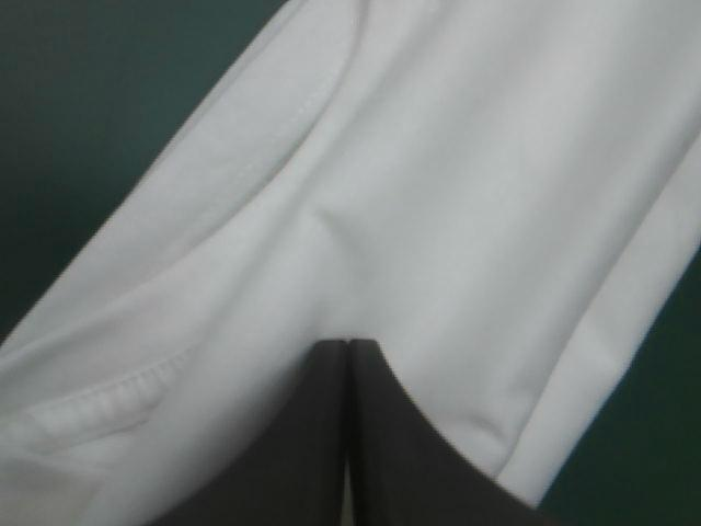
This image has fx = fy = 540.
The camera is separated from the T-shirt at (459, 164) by 5 in.
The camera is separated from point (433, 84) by 5 in.
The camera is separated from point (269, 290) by 5 in.
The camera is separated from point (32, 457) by 4 in.
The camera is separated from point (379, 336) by 5 in.
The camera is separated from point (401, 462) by 3 in.
